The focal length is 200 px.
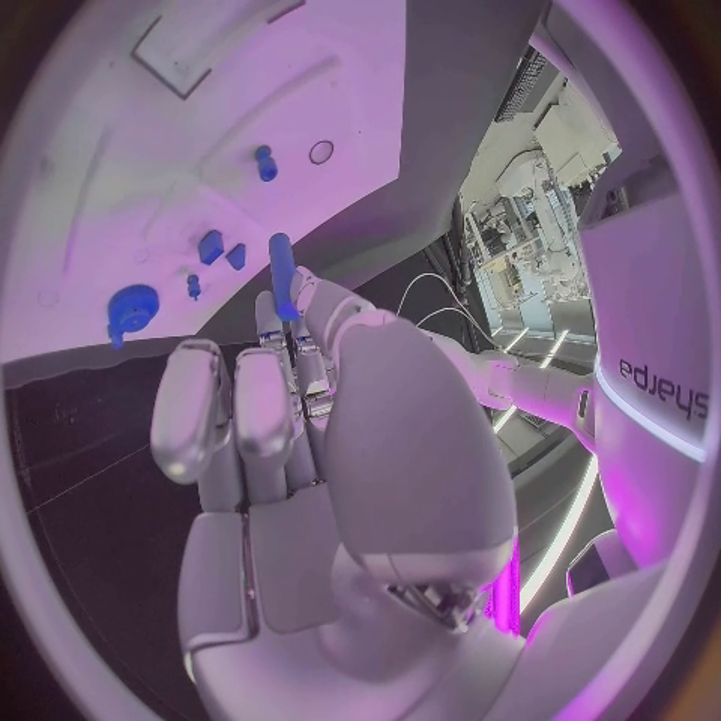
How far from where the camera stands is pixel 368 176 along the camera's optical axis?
19.5 cm

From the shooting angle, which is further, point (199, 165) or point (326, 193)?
point (326, 193)

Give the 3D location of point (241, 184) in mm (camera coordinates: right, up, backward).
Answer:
(-88, 111, -123)

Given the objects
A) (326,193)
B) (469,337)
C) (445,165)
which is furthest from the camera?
(469,337)

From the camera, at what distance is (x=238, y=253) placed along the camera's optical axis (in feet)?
0.597

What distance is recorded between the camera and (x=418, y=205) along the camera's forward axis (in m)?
0.315

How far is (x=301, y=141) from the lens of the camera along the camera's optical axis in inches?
4.61

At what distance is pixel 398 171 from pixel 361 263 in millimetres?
256

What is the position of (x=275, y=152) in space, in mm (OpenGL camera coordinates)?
(-58, 123, -114)

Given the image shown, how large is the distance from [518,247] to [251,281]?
138.06 inches

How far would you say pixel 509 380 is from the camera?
34.0 centimetres

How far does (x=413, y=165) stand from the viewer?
0.207 meters

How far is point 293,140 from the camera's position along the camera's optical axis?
0.113 m

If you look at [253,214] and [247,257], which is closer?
[253,214]

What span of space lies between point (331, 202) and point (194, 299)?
204 mm

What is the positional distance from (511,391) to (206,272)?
1.733 ft

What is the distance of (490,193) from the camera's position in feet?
6.685
